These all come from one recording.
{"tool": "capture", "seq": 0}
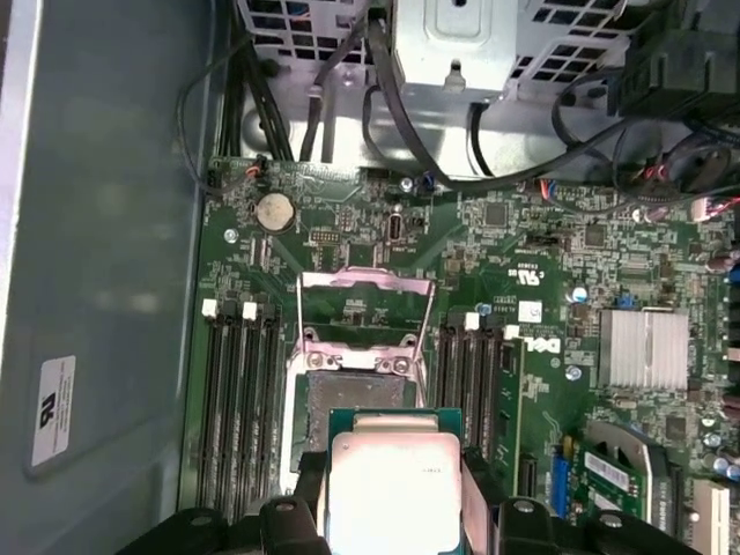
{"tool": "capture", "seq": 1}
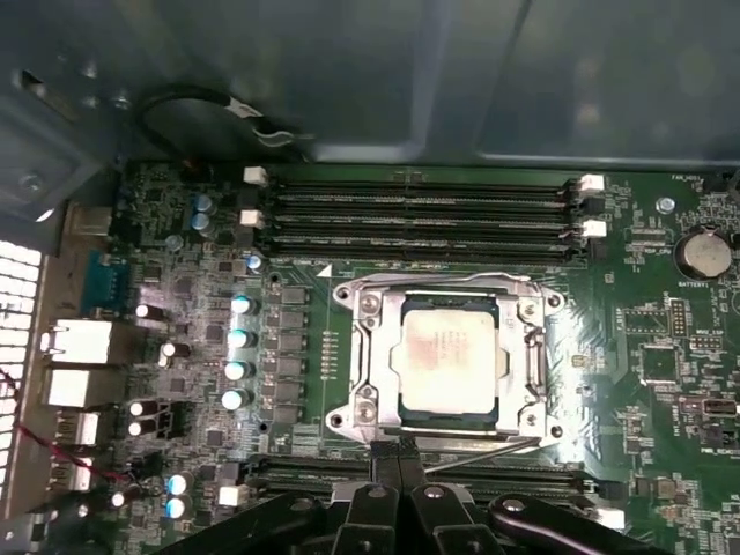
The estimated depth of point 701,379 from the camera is 8 inches.
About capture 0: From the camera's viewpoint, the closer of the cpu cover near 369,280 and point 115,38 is point 115,38.
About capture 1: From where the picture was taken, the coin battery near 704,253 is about 8 inches away.
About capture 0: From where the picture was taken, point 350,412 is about 6 inches away.
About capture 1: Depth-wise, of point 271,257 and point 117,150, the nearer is point 117,150.
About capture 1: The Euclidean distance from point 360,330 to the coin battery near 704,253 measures 6 inches.
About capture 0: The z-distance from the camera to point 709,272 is 10 inches.
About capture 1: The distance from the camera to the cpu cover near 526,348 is 8 inches.
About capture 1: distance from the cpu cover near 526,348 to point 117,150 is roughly 7 inches
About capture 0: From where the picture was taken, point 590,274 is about 10 inches away.
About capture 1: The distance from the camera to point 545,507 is 4 inches.
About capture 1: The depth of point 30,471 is 7 inches.
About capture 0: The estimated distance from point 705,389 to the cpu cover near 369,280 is 8 inches.
